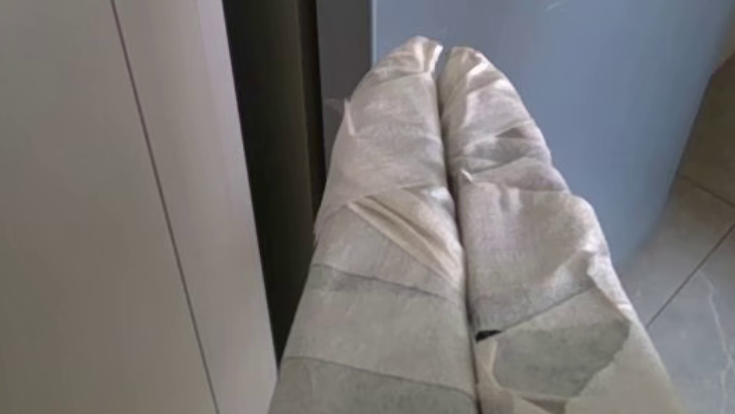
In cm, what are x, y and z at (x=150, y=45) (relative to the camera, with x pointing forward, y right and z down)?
(48.4, -11.8, -8.8)

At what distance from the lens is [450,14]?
532 millimetres

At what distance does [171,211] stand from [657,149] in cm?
68.7

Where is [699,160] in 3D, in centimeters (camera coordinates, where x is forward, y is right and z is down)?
(146.3, 53.1, -7.8)

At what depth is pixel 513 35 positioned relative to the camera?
1.998 ft

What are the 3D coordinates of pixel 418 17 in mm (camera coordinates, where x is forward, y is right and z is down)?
(508, 29, -108)

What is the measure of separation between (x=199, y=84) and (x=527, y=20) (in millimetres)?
230

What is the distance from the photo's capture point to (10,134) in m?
0.447

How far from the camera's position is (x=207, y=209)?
24.18 inches

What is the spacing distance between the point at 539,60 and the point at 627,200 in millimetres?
489

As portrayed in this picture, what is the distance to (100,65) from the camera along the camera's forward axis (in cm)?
46.6

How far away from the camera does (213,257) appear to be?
0.654m

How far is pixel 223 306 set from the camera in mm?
705

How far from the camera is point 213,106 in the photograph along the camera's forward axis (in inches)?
22.03

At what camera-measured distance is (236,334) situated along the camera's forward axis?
0.744m
